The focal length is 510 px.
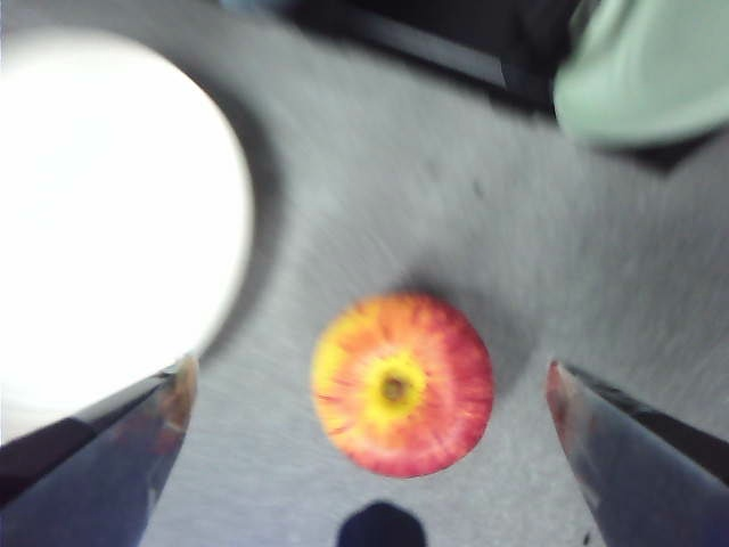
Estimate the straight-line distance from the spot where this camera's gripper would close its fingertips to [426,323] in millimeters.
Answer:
59

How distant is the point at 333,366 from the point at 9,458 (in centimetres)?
11.9

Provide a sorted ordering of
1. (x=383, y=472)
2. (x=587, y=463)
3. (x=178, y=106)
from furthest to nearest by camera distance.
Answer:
(x=178, y=106), (x=383, y=472), (x=587, y=463)

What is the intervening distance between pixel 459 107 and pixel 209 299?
0.163 m

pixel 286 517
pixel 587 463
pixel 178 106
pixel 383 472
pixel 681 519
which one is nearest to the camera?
pixel 681 519

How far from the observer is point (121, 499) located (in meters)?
0.097

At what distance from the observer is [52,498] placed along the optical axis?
79mm

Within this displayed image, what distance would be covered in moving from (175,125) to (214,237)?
6.6cm

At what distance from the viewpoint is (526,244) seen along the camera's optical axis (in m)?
0.258

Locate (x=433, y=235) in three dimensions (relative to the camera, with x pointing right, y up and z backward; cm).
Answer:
(3.1, 1.9, -26.3)

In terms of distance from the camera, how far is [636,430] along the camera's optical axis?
97mm

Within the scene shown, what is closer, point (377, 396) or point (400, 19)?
point (377, 396)

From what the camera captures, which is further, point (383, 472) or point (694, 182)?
point (694, 182)

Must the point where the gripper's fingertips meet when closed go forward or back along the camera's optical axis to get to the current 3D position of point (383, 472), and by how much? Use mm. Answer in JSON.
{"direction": "forward", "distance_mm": 53}

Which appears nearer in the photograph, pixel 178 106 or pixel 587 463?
pixel 587 463

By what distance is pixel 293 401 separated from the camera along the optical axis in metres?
0.256

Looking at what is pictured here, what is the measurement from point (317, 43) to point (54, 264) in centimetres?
18.7

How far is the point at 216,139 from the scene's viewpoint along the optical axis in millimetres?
256

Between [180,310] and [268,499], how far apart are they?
102mm

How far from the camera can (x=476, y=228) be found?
0.262m

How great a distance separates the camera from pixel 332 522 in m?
0.243

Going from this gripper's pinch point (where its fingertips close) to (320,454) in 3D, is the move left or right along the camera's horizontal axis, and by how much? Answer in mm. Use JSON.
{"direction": "left", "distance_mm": 26}

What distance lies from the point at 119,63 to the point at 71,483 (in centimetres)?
25.7

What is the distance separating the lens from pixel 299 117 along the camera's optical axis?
0.931 feet

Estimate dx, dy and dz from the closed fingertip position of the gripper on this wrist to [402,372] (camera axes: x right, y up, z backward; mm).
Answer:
(11, -11, -55)

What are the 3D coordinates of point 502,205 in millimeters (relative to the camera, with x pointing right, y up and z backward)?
(66, 34, -263)

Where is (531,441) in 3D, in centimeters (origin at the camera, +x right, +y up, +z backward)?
(7.4, -8.0, -24.1)
